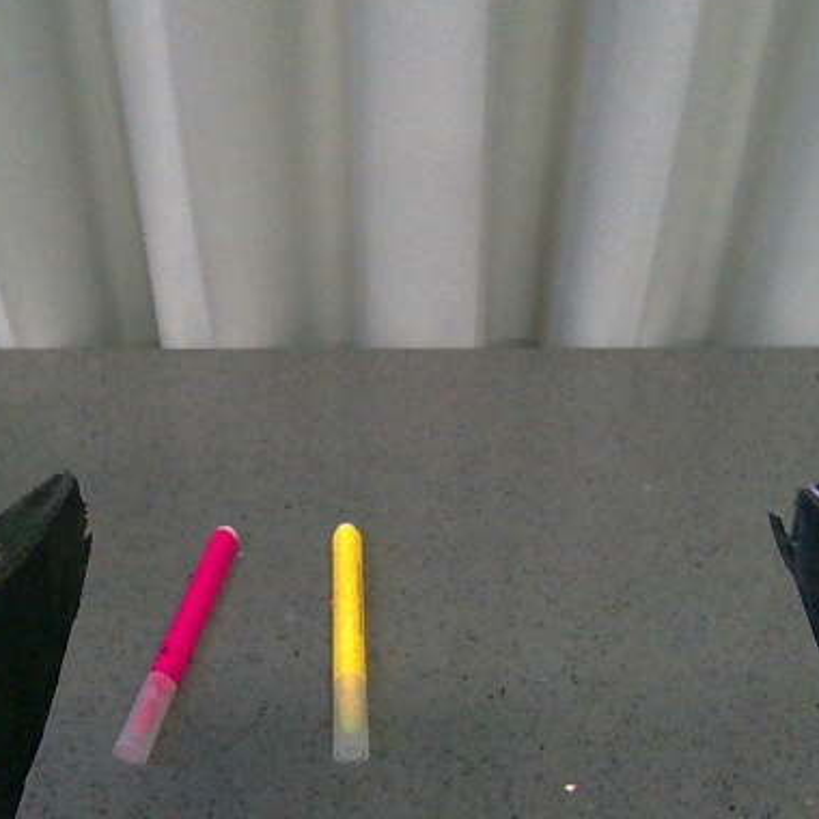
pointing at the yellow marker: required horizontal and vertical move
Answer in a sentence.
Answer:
Relative to where the gripper currently aims, the yellow marker lies 0.011 metres to the left and 0.262 metres down.
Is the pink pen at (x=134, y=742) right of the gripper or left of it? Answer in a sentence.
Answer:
With the gripper as reference, the pink pen sits to the left.
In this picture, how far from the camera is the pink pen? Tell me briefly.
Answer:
The pink pen is at a depth of 0.363 metres.
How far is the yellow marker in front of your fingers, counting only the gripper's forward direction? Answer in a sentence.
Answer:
The yellow marker lies ahead of the gripper tips, along the gripper axis, by 0.190 metres.
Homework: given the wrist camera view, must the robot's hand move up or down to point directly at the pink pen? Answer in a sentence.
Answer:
To aim directly at the pink pen, the end effector must shift, in its own camera frame, down.
